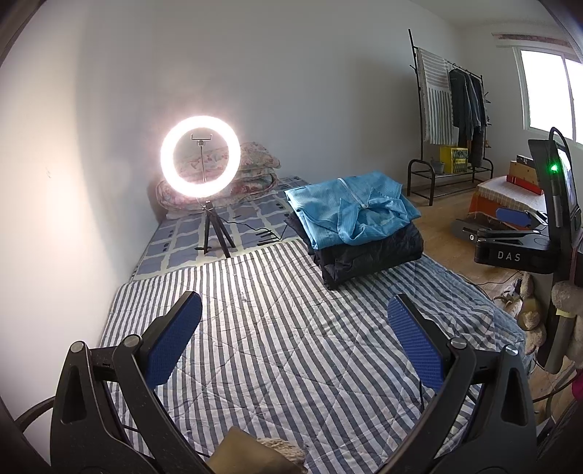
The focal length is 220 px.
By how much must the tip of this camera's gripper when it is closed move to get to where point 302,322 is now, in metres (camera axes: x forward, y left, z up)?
(0.331, -0.022, -0.162)

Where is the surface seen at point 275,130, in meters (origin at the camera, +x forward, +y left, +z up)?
(1.645, 0.134, 0.802)

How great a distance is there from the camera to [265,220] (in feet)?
3.383

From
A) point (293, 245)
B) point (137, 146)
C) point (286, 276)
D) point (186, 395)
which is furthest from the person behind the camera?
point (137, 146)

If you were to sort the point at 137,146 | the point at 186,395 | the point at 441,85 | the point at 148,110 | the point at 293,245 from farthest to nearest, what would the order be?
the point at 441,85 → the point at 148,110 → the point at 137,146 → the point at 293,245 → the point at 186,395

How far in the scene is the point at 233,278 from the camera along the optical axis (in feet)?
2.101

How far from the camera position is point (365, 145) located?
6.328 ft

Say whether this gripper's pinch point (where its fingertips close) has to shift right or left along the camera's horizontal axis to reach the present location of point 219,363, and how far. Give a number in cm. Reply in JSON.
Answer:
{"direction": "left", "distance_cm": 14.5}

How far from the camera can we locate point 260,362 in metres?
0.375

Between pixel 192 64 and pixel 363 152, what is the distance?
1.676 m

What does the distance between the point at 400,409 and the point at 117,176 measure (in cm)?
116.7

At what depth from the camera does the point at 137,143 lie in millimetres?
953

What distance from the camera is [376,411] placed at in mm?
254

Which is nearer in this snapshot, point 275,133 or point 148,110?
point 148,110

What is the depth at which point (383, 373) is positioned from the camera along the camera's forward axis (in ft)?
1.028

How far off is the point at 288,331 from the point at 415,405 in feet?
0.984

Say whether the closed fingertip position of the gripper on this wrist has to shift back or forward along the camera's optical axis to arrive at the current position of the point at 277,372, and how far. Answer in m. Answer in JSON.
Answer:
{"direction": "forward", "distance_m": 0.221}

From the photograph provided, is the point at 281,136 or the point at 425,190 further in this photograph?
the point at 425,190

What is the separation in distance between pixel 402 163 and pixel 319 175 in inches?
39.52

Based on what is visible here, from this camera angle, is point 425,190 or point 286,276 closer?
point 286,276

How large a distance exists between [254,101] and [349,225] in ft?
4.777

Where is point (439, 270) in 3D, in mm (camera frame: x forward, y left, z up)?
(530, -415, -108)

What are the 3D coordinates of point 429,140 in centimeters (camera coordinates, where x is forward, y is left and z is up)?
(170.9, -129.1, 85.9)

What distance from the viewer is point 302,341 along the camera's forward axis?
0.415 meters

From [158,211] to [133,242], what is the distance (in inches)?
17.53

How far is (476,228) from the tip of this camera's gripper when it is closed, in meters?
0.179

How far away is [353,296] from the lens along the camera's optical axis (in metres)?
0.509
